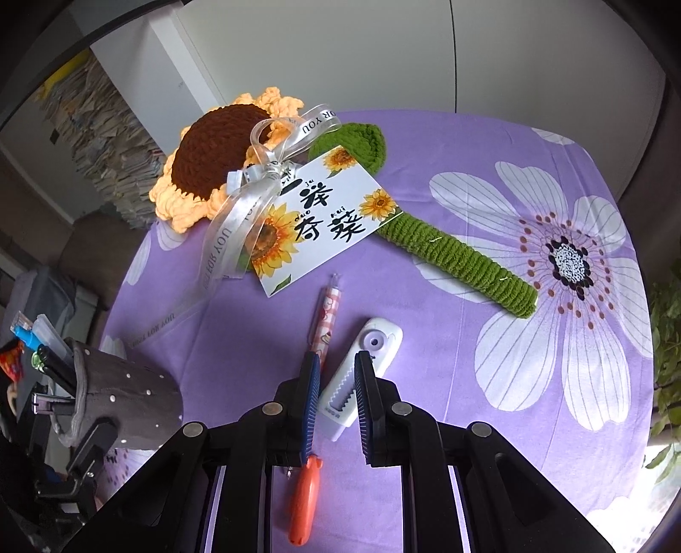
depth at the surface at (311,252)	17.8 centimetres
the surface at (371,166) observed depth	22.1 centimetres
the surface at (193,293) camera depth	22.1 centimetres
